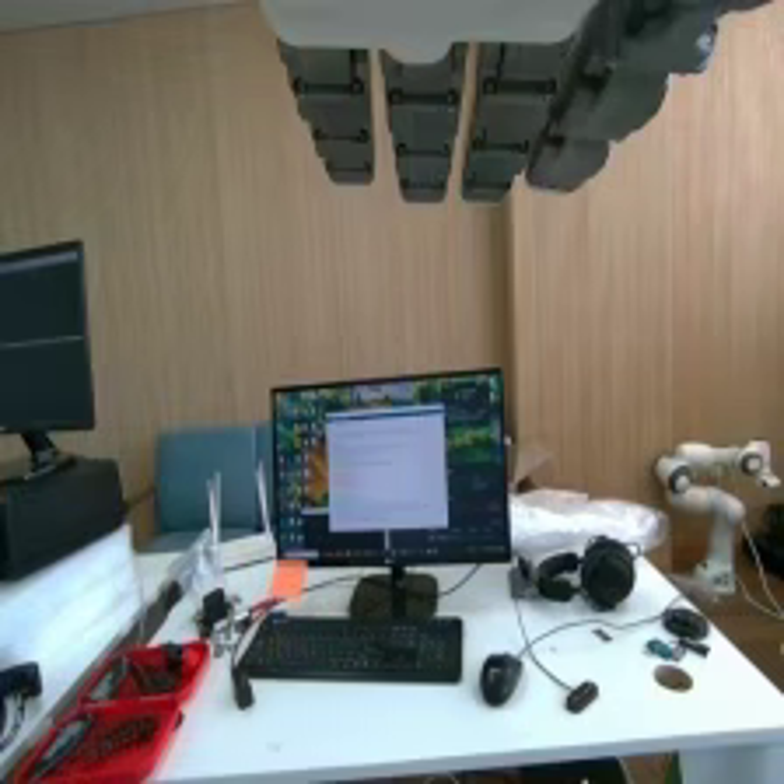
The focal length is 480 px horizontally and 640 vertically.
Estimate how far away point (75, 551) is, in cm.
112.9
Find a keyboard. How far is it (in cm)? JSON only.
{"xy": [351, 649], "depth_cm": 95.7}
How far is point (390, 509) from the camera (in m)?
1.096
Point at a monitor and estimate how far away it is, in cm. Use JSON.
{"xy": [390, 470], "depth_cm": 109.9}
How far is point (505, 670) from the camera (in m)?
0.834
